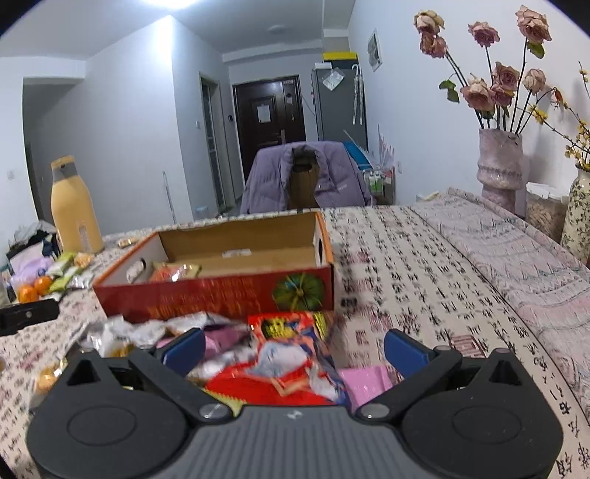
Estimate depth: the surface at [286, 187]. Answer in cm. 123.3
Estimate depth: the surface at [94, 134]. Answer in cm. 234.0
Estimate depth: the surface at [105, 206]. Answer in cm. 274.5
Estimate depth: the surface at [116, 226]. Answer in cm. 286.2
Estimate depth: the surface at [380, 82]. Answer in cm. 181.5
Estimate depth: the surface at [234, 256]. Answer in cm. 51.4
